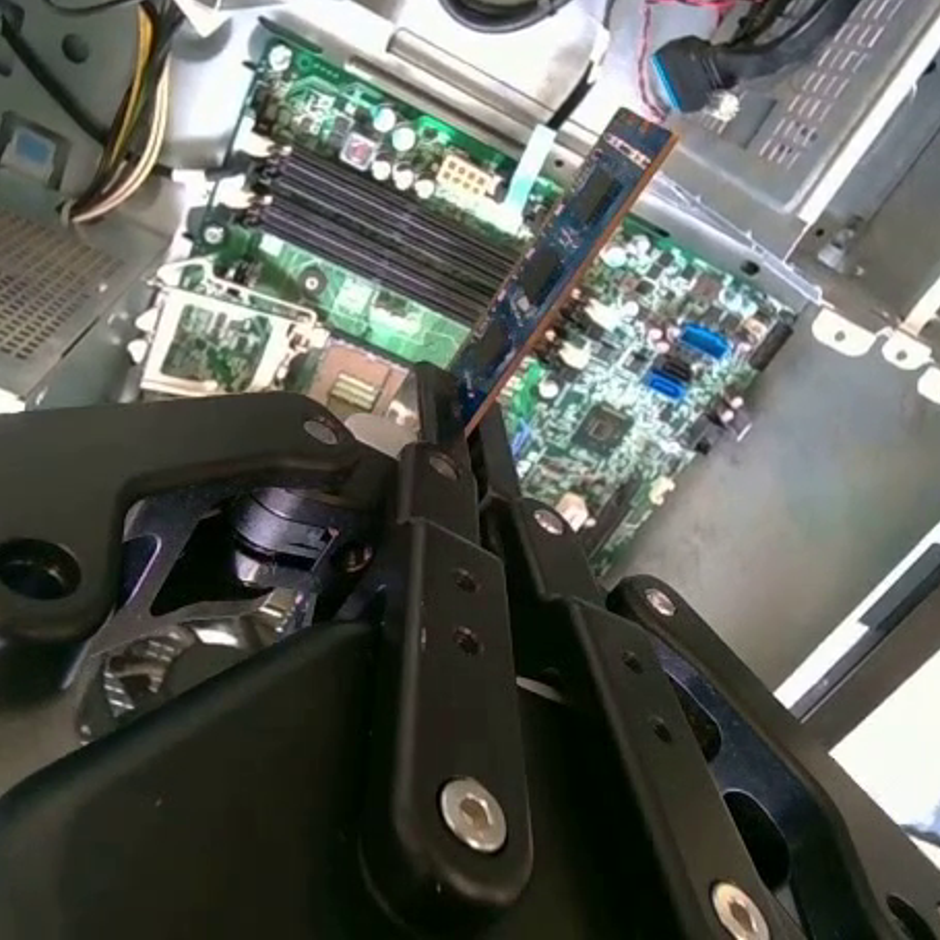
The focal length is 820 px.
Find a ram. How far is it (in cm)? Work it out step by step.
Pixel: (567, 259)
Endpoints: (466, 397), (649, 122)
Span in pixels = sqrt((649 - 466)^2 + (397 - 122)^2) = 330 px
Physical span: about 5.5 cm
Distance from the camera = focal length * physical span / span in pixels = 820 * 5.5 / 330 = 13.7 cm
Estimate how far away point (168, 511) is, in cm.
9.1
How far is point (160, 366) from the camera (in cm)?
34.7
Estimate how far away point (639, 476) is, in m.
0.388
